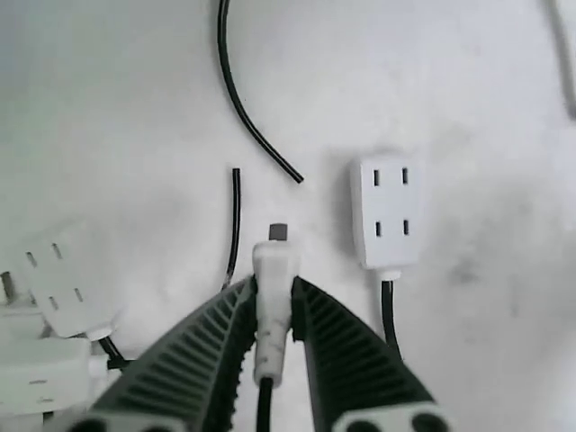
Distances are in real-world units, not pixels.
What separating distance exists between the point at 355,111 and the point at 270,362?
106 millimetres

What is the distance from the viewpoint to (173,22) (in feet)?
0.542

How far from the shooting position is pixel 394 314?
196 mm

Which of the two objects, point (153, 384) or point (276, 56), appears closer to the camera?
point (153, 384)

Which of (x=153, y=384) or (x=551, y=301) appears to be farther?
(x=551, y=301)

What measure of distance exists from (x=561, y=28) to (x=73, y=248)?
0.218 m

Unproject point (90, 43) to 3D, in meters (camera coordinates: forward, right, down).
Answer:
(0.169, -0.078, -0.069)

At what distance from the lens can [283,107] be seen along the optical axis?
6.72 inches

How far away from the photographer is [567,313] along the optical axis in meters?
0.193

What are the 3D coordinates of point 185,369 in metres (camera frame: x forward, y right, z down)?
(0.088, -0.020, 0.034)

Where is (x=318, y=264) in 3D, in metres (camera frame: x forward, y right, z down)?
(0.190, 0.018, 0.024)

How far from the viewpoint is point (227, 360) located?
0.308ft

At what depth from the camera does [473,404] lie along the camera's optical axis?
20.8 centimetres

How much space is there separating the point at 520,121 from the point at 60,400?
0.227 metres

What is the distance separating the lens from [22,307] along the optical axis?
0.636ft

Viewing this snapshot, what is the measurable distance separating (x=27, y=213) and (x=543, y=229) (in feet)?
0.765

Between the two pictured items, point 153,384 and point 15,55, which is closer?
point 153,384

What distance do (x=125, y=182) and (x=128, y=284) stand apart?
49 millimetres

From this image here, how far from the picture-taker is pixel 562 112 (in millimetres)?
167

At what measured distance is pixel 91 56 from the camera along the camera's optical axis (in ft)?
0.558

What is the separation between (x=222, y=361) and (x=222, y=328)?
1.4cm
